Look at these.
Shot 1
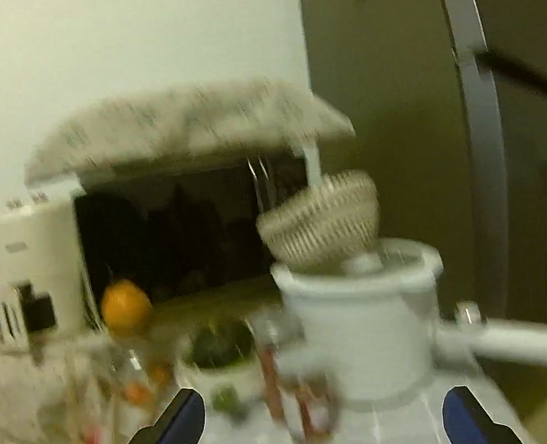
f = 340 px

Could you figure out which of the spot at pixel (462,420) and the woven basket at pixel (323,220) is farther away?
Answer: The woven basket at pixel (323,220)
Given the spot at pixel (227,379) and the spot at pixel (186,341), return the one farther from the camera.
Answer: The spot at pixel (186,341)
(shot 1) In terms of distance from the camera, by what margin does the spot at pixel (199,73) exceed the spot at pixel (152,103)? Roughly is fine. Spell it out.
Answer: Thirty-six centimetres
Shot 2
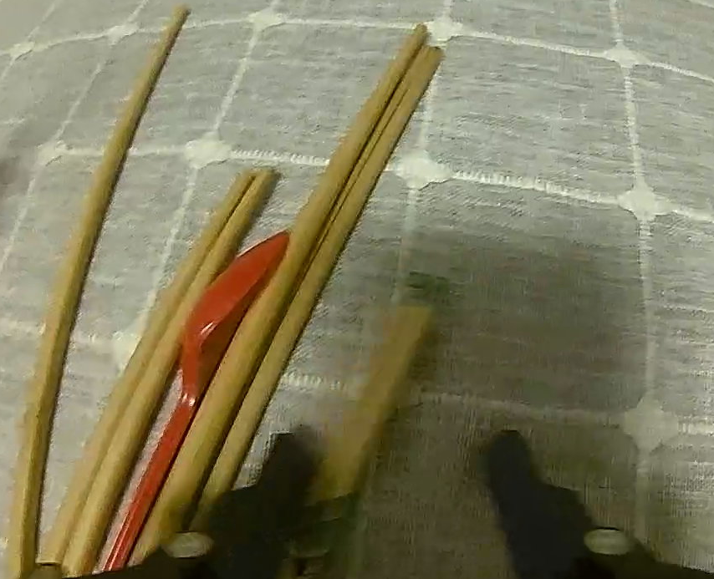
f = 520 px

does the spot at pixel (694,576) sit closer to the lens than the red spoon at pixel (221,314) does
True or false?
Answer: True
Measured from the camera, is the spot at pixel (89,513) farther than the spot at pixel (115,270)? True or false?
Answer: False
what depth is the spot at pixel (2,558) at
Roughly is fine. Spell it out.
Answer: Eleven centimetres
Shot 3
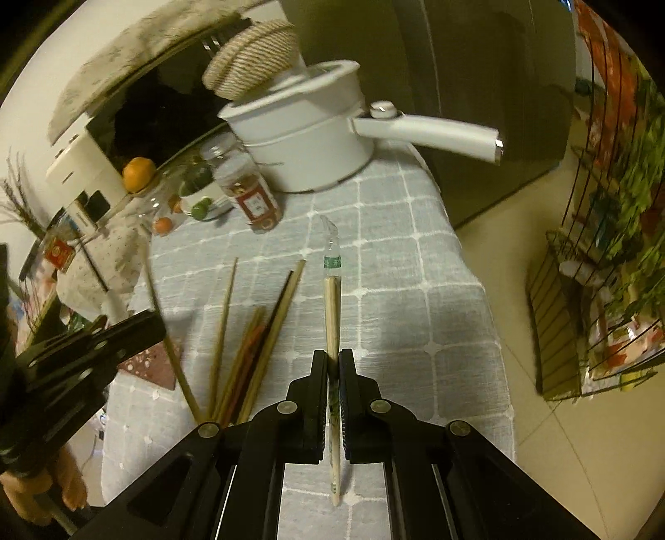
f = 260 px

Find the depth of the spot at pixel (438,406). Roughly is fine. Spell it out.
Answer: Nineteen centimetres
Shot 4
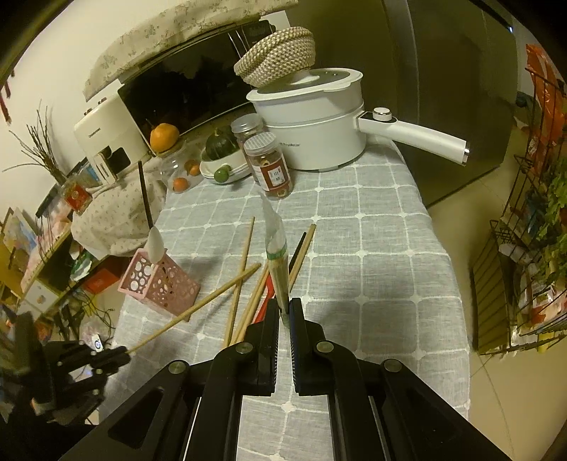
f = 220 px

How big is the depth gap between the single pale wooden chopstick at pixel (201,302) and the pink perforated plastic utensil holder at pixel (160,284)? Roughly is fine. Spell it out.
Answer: Five centimetres
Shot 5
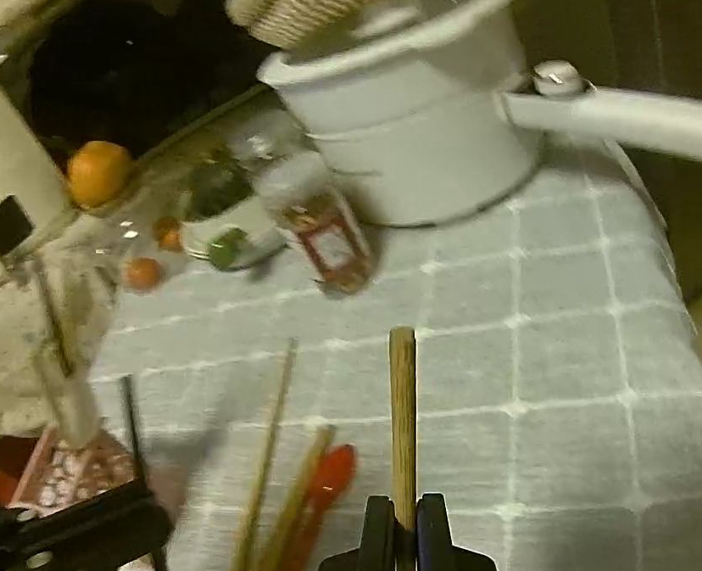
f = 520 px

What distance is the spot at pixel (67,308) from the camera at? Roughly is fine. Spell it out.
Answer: Sixty-nine centimetres
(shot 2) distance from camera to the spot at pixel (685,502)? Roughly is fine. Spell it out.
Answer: Ten centimetres
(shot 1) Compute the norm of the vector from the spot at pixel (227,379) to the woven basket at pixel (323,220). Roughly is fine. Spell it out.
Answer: Twenty-four centimetres
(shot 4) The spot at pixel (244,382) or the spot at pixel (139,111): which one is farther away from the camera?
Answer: The spot at pixel (139,111)
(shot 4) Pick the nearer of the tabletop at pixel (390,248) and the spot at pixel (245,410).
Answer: The spot at pixel (245,410)
